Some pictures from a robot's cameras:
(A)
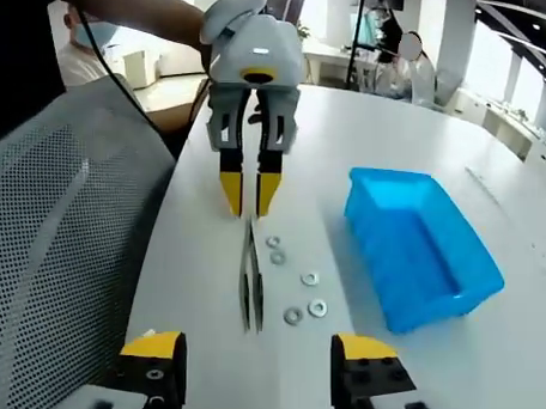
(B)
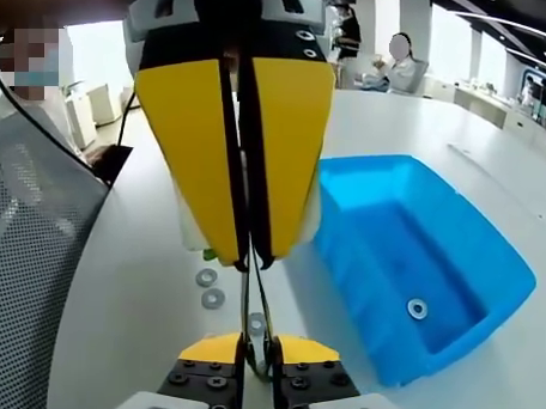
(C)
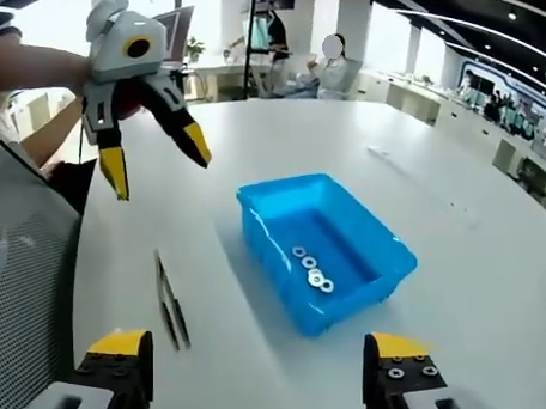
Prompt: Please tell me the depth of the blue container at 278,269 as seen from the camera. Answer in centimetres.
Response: Its depth is about 22 centimeters.

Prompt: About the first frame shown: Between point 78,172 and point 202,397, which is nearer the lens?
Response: That would be point 202,397.

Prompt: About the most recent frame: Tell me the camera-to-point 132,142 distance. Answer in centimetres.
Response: I'd say 50 centimeters.

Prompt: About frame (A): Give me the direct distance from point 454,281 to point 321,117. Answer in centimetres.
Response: Close to 42 centimeters.

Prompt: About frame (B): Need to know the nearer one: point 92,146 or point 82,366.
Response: Point 82,366 is closer to the camera.

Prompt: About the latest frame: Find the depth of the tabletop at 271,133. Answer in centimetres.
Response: About 56 centimeters from the camera.

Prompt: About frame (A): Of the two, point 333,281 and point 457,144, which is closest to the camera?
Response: The closer one is point 333,281.

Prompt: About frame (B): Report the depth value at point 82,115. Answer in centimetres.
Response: Close to 236 centimeters.

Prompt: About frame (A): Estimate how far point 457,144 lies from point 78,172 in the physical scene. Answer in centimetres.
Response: Looks like 80 centimeters.

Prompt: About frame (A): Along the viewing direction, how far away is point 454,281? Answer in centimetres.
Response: It's roughly 21 centimeters from the lens.

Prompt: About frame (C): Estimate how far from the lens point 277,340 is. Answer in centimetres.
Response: Somewhere near 19 centimeters.

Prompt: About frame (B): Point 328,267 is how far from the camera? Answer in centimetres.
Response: I'd estimate 17 centimeters.

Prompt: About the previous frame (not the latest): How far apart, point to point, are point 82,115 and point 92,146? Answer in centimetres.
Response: My estimate is 46 centimeters.

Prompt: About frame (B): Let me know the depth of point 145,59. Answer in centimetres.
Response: Roughly 5 centimeters.

